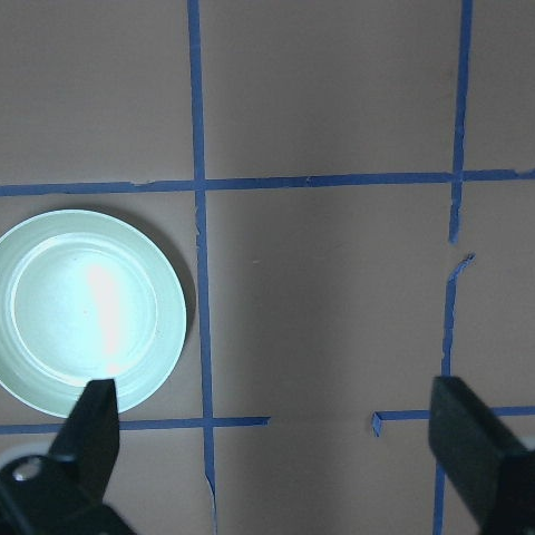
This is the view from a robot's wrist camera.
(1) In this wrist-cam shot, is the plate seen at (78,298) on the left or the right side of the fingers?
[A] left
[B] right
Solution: A
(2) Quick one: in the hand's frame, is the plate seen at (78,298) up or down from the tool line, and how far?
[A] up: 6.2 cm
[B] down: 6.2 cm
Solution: B
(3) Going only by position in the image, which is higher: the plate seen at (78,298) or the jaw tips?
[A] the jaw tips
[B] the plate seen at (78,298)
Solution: B
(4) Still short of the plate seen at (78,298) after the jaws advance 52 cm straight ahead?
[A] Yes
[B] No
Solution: B
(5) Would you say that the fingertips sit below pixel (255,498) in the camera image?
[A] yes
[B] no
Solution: B
